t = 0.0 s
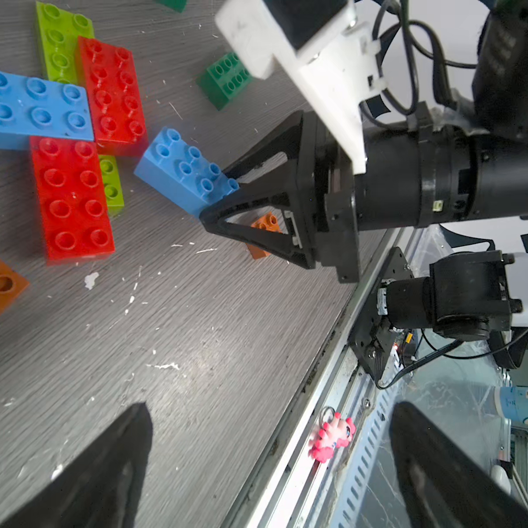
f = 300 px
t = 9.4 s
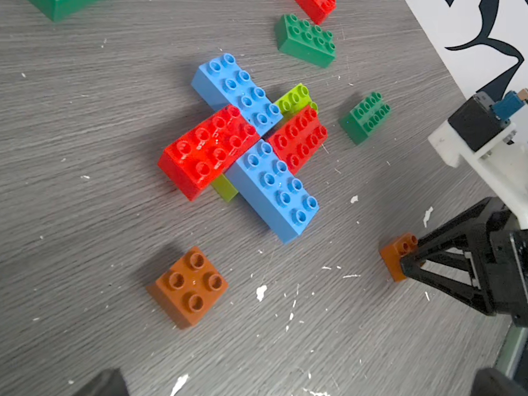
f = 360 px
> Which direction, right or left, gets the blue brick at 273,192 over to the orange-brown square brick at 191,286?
left
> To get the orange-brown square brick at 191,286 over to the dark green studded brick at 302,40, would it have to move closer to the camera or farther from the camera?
farther
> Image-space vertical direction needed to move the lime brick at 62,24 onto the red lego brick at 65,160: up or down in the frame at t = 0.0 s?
down
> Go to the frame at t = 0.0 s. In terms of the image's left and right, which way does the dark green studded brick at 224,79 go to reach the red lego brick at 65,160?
left
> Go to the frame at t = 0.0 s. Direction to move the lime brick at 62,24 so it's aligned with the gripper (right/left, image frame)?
right
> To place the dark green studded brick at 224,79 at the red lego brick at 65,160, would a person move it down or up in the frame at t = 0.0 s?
down
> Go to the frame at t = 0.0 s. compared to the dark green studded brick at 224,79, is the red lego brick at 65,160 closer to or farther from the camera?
closer
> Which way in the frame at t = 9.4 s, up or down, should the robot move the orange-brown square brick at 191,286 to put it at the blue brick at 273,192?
up
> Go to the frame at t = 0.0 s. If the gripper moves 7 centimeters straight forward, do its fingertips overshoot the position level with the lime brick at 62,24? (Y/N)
N.
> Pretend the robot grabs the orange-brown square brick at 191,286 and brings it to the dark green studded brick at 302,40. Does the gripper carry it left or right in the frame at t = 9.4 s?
right
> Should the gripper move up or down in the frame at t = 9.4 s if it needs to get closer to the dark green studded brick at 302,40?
up
